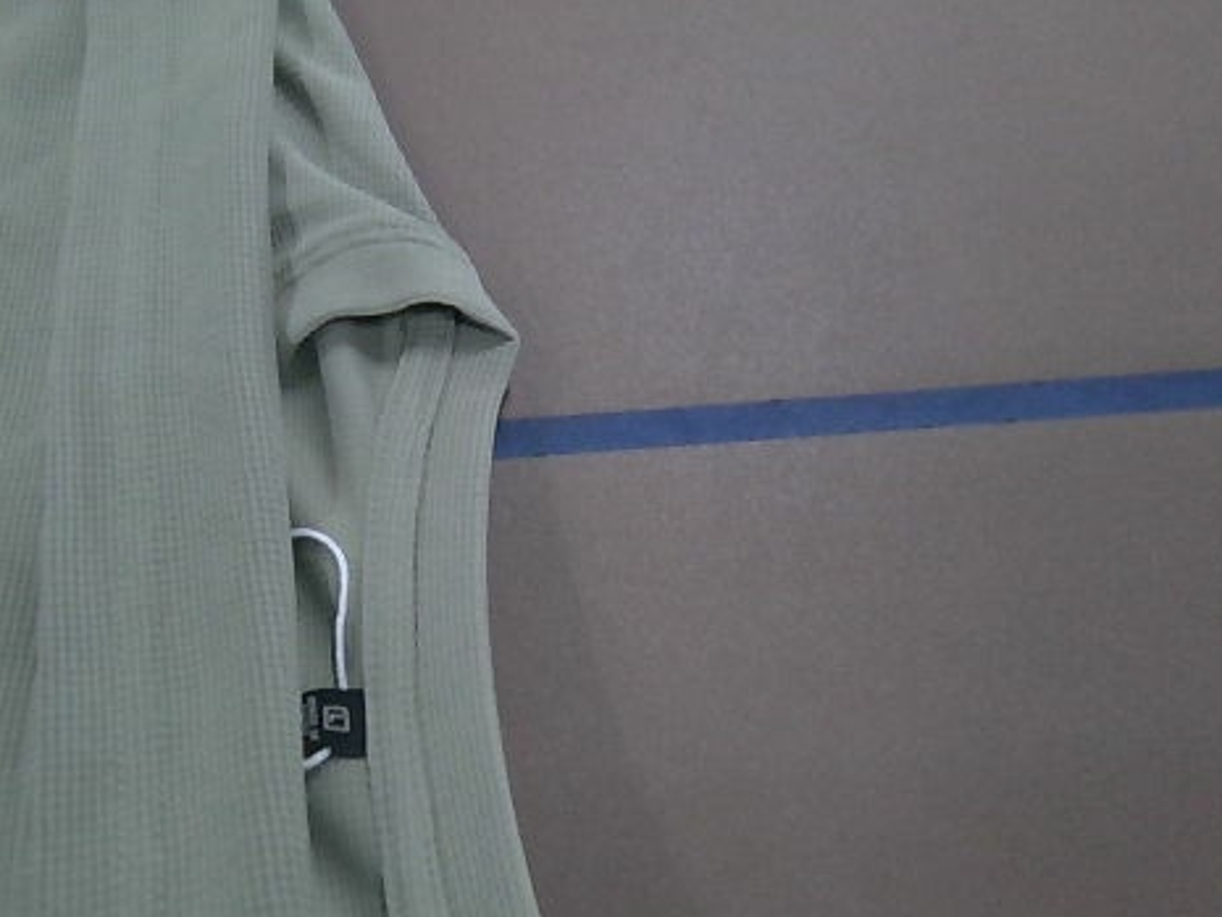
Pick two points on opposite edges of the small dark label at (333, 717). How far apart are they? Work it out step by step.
Physical size ≈ 1.3 cm
Endpoints: (333, 689), (333, 755)
Size in the image = 755 − 689 = 66 px
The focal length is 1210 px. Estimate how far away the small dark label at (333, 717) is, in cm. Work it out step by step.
Depth = focal length × physical size / size in the image = 1210 × 1.3 / 66 = 23.8 cm
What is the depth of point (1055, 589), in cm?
24.6
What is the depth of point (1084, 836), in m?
0.22
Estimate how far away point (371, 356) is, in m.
0.27
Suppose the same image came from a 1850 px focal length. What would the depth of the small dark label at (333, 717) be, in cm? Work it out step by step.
Depth = focal length × physical size / size in the image = 1850 × 1.3 / 66 = 36.4 cm
